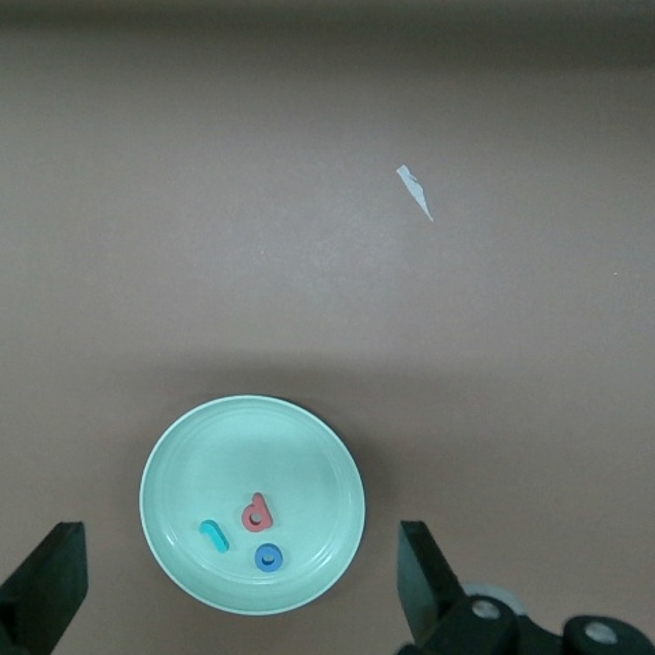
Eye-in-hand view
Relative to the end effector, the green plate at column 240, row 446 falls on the left.
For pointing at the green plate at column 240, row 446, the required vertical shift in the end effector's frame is down.
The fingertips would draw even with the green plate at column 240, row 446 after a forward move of 12.2 inches.
